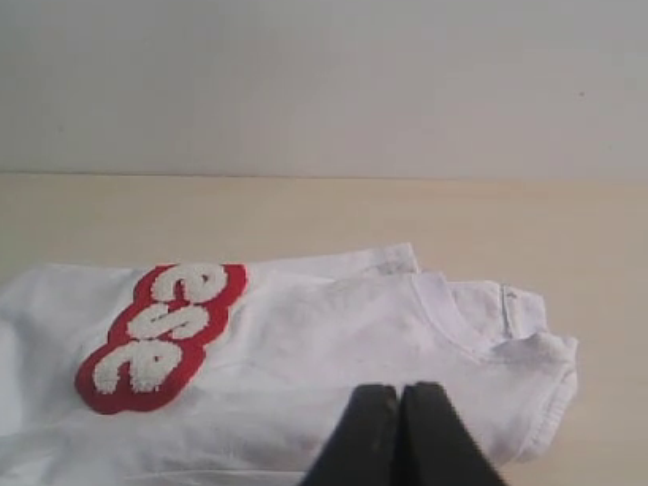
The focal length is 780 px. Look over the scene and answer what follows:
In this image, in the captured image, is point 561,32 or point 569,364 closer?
point 569,364

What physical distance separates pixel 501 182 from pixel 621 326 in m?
0.220

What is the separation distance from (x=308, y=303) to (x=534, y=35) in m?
0.273

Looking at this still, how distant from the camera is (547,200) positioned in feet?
2.051

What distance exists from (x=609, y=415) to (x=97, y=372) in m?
0.266

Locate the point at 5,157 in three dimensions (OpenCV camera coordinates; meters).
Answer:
(-0.280, -0.076, 0.725)

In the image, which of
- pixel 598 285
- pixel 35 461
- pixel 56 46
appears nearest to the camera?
pixel 35 461

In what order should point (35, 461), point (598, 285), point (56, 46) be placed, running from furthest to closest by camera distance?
point (56, 46) > point (598, 285) > point (35, 461)

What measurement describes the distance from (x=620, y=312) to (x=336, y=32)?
0.986ft

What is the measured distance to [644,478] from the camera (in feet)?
1.186

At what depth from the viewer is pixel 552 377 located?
431mm

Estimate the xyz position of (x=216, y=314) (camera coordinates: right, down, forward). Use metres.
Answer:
(-0.060, 0.040, 0.446)

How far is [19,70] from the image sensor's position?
26.35 inches

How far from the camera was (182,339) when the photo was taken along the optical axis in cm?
43.1

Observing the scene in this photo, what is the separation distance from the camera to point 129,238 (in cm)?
60.7

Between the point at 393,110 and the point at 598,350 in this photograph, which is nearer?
the point at 598,350

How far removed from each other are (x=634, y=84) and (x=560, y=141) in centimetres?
7.4

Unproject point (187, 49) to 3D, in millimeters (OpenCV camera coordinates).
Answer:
(-108, -154, 635)

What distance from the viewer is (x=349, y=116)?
2.133ft

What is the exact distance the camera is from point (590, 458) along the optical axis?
37.5 cm

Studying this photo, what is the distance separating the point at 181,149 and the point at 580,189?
1.131 ft

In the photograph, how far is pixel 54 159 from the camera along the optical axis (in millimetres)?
719

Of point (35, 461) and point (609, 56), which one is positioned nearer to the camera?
point (35, 461)
